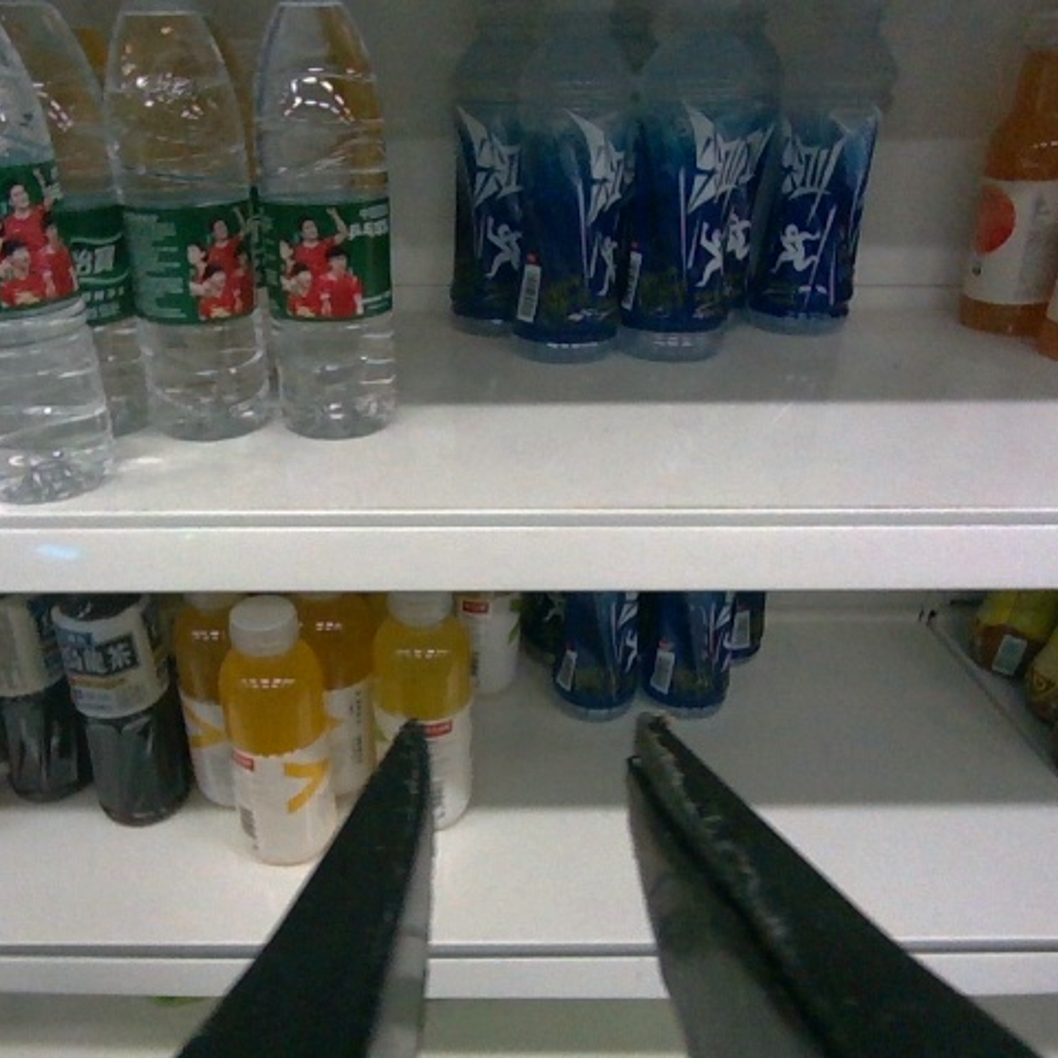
[request] Width of the dark green label at <325, 252> please.
1) 24.0 cm
2) 11.8 cm
3) 2.9 cm
4) 5.8 cm
[reply] 4)
[request] How far off is the dark green label at <325, 252> from whoever took this picture?
1) 41.2 cm
2) 89.6 cm
3) 424.0 cm
4) 195.0 cm
[reply] 1)
